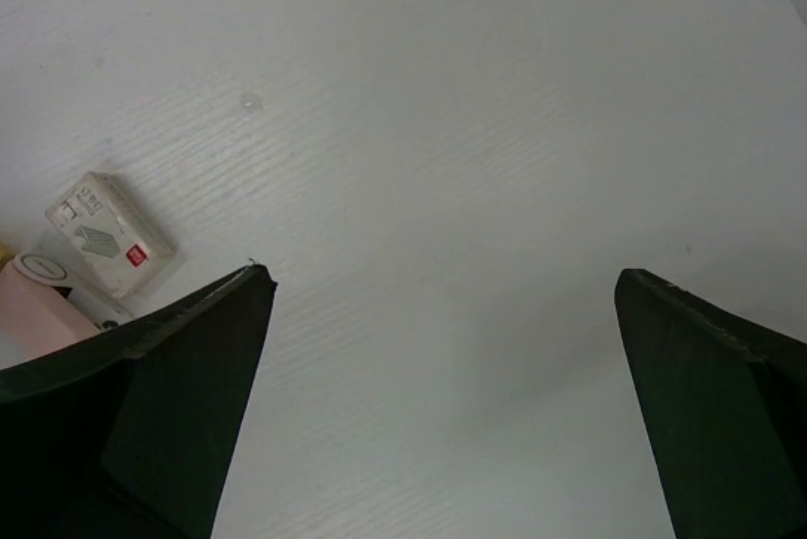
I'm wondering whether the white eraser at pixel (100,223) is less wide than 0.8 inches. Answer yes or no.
no
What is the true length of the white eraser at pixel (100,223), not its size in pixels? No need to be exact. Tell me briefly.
Probably 2 inches.
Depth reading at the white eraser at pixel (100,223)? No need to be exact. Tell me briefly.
Estimated at 11 inches.
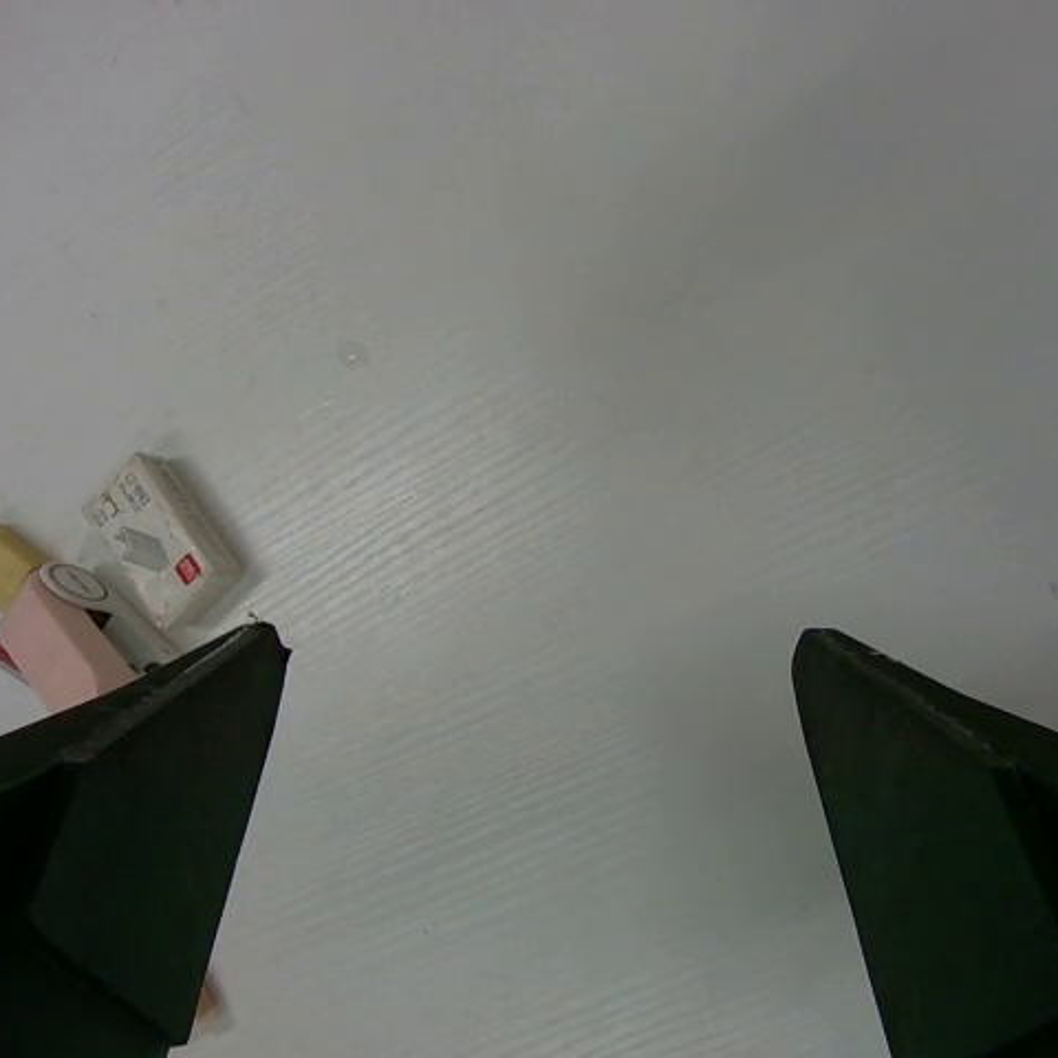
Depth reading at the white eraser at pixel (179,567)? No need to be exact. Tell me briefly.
Estimated at 11 inches.
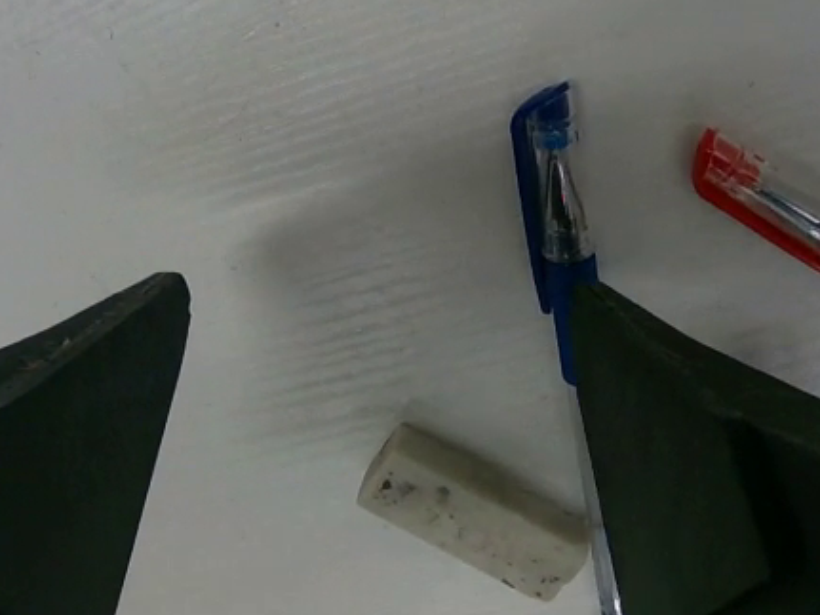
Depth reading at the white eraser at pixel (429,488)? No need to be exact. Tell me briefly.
Estimated at 7 inches.
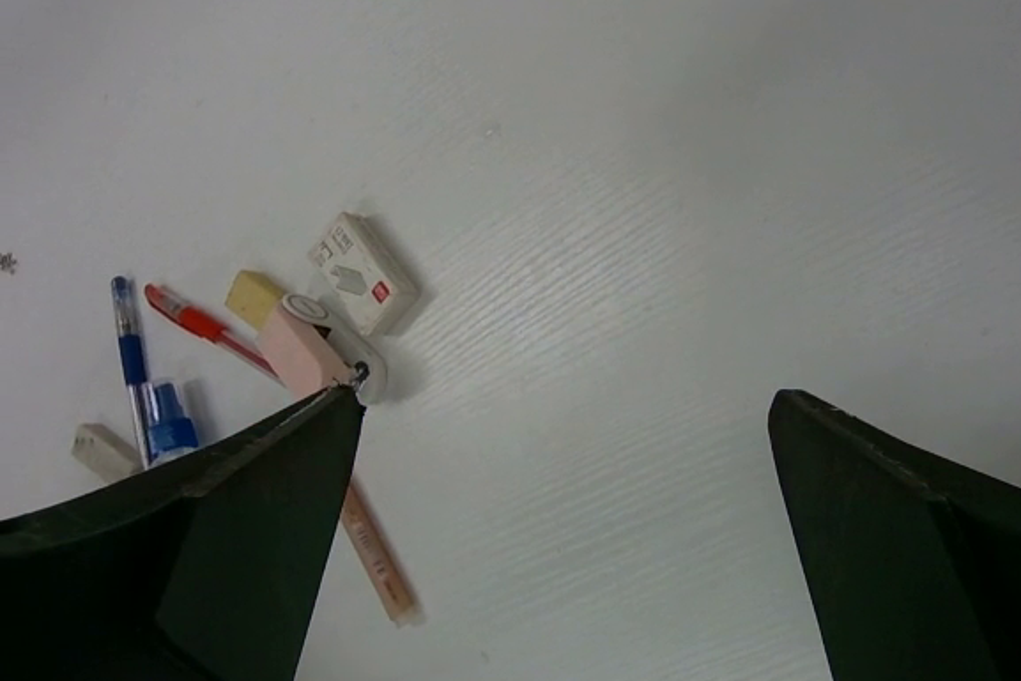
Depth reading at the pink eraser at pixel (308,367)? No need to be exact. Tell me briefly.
Estimated at 12 inches.
